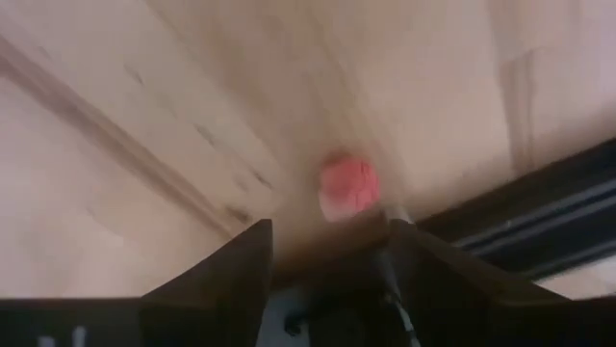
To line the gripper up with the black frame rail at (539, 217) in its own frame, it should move 11.3 cm right and 2.2 cm down.
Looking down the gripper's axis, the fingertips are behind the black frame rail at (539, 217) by 5.0 cm.
